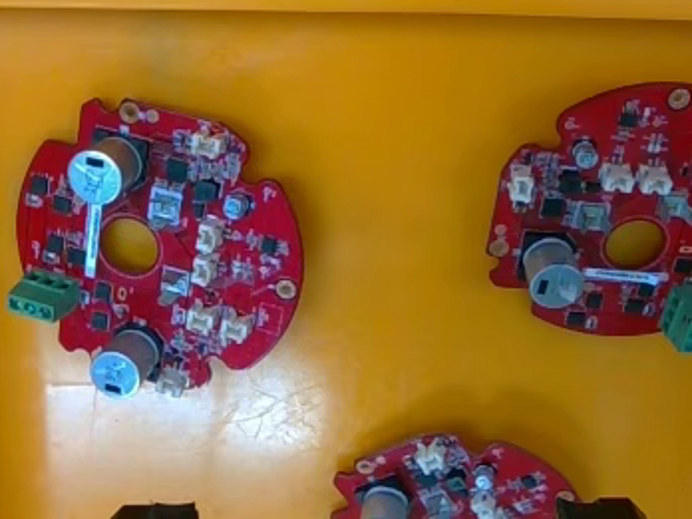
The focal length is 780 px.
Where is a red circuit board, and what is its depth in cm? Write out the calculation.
Pixel: (261, 263)
Opposite edges: (22, 190), (297, 295)
Size in pixels = sqrt((297 - 22)^2 + (295 - 190)^2) = 294 px
Actual size ≈ 9.0 cm
Depth = focal length * actual size / size in pixels = 780 * 9.0 / 294 = 23.9 cm
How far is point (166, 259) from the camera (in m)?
0.240
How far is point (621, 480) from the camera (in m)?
0.287
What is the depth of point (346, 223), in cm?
24.6
